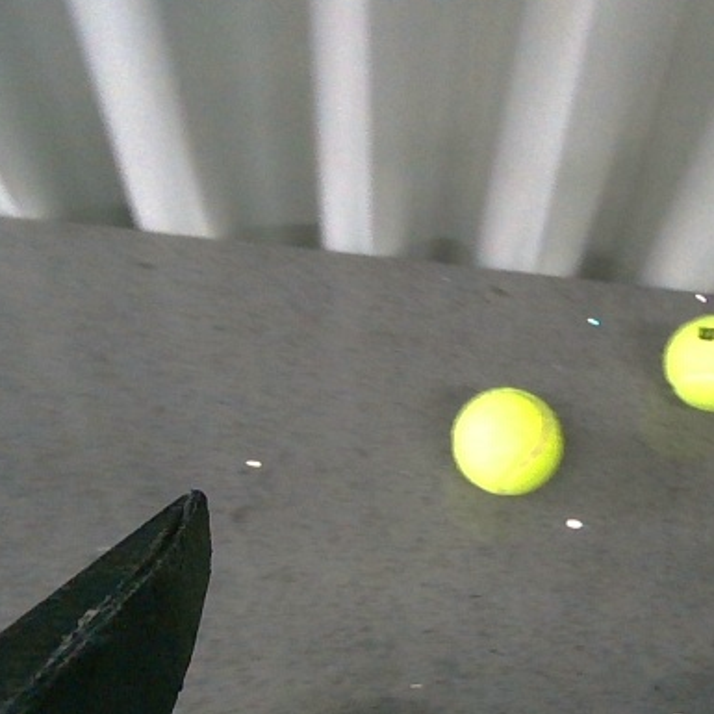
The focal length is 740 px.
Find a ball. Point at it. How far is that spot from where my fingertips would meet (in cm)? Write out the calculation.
Where the fingertips would meet: at (503, 525), depth ≈ 10.2 cm
Ball: at (507, 433), depth ≈ 43.0 cm
Forward = object depth - fingertip depth = 43.0 - 10.2 = 32.8 cm
Right of the fingertips ≈ 3.1 cm
Down from the fingertips ≈ 1.6 cm
Total distance = sqrt(forward^2 + right^2 + down^2) = sqrt(32.8^2 + 3.1^2 + 1.6^2) = 33.0 cm
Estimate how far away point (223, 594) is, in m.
0.407
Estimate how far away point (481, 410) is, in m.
0.439
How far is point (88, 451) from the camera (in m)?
0.456
